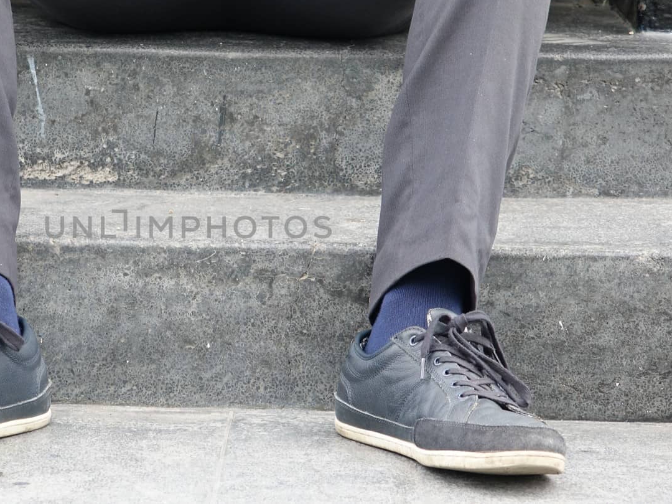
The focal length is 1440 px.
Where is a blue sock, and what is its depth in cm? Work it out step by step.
Position in the image: (419, 299)
Edge pixels: (366, 342), (464, 267)
Size in the image = √((464 − 366)² + (342 − 267)²) = 123 px
Real size ≈ 12.5 cm
Depth = focal length × real size ÷ size in the image = 1440 × 12.5 ÷ 123 = 146.3 cm
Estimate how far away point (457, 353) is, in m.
1.43
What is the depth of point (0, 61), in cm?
151.2
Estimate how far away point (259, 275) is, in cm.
159.4
